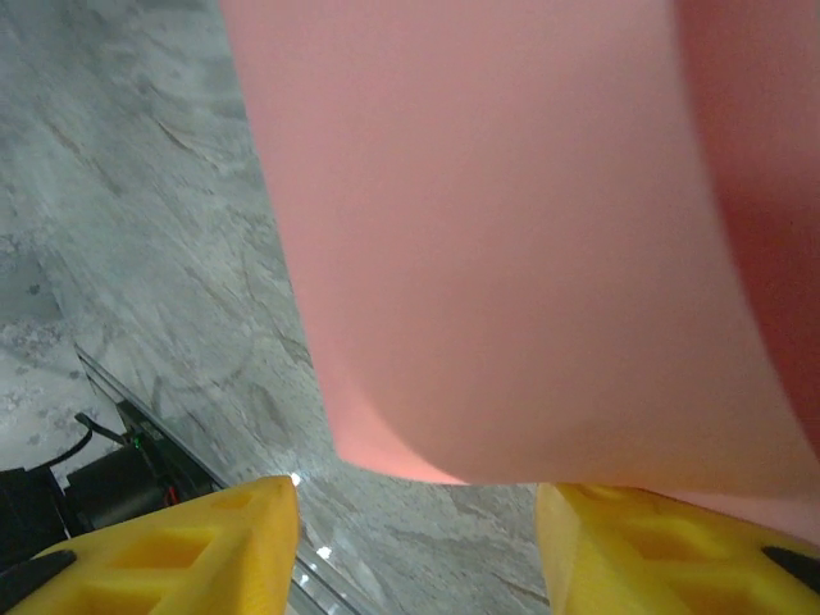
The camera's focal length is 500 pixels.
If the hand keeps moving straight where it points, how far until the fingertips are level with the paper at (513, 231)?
Roughly 0.5 centimeters

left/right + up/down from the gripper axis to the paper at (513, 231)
Right: 1.5 centimeters / up: 5.0 centimeters

